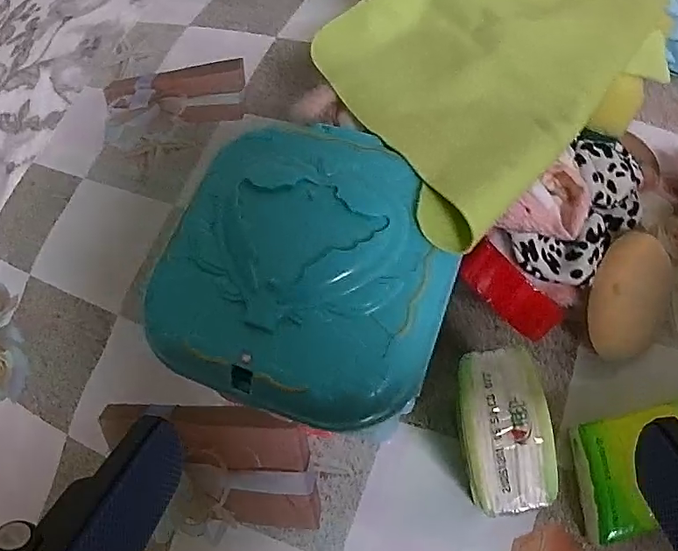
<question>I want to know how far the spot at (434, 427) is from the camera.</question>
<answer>I'd estimate 19.9 cm.</answer>
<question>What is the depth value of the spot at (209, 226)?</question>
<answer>Somewhere near 14.5 cm.</answer>
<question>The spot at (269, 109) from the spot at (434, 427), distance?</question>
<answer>Somewhere around 18.1 cm.</answer>
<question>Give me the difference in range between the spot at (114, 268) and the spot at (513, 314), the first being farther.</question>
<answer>7.3 cm more distance.</answer>
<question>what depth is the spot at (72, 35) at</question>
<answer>I'd say 33.7 cm.</answer>
